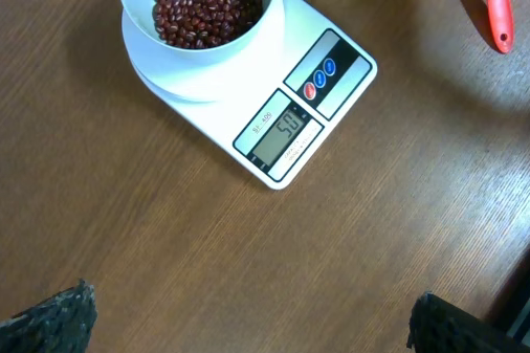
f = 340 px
how much sideways and how much vertical for the gripper to target the red button
Measure in inches.
Right 1.9 in, up 0.7 in
If the hand keeps moving straight where it points, how far until the fingertips are level with the red button? Measure in inches.
9.7 in
How far is it, along the gripper's heading, from the fingertips to the bowl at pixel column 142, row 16? Measure in inches.
9.1 in
Say how far the tool tip is from the scale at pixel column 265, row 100. Measure in inches.
9.5 in
What vertical correction in the tool frame aligns the tool tip with the bowl? Measure in inches.
Up 3.1 in
Is it a move to the right to line the TCP up with the bowl? (Y/N)
N
